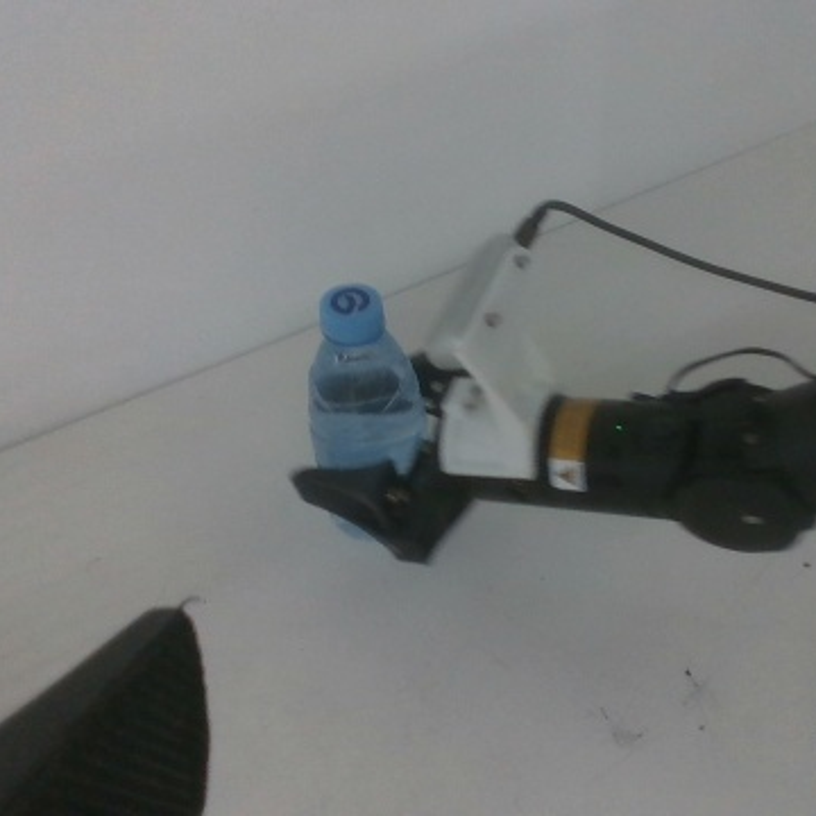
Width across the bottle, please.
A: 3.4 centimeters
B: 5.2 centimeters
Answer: B
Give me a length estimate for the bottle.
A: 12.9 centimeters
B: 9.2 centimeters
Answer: B
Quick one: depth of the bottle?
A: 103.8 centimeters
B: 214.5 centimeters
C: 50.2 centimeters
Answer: C
